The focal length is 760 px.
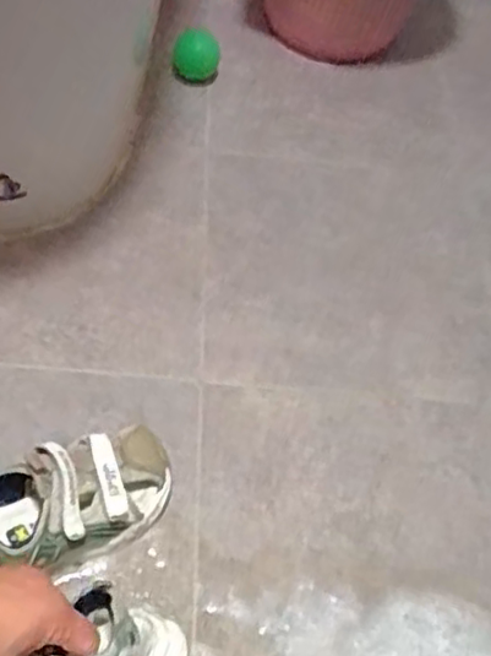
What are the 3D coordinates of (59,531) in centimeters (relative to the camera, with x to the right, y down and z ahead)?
(-13.4, 14.7, 54.3)

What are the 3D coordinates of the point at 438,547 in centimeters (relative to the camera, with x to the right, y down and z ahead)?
(15.7, 17.9, 64.2)

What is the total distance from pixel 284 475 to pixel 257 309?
0.174 metres

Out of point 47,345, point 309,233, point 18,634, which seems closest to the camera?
point 18,634

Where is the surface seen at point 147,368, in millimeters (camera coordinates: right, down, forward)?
(-89, 37, 691)

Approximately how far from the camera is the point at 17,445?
2.061 feet

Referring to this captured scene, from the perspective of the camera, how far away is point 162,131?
2.830ft

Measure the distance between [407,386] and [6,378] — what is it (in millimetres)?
366

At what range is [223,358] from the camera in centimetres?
71.3

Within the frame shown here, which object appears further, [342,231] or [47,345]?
[342,231]

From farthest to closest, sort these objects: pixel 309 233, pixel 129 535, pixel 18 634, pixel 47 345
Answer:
pixel 309 233 > pixel 47 345 > pixel 129 535 > pixel 18 634

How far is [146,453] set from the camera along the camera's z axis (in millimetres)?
599

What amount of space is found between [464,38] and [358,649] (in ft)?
2.583

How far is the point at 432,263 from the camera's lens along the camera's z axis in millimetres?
808

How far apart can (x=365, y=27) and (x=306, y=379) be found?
0.459 m

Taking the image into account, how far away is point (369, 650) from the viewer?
584mm

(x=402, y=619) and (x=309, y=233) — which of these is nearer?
(x=402, y=619)

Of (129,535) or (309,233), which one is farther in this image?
(309,233)

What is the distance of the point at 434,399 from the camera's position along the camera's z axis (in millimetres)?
723

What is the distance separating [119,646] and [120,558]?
11.2 cm

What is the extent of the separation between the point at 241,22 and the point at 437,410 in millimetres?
567

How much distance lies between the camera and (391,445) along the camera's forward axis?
688 millimetres

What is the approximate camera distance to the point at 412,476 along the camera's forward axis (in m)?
0.672
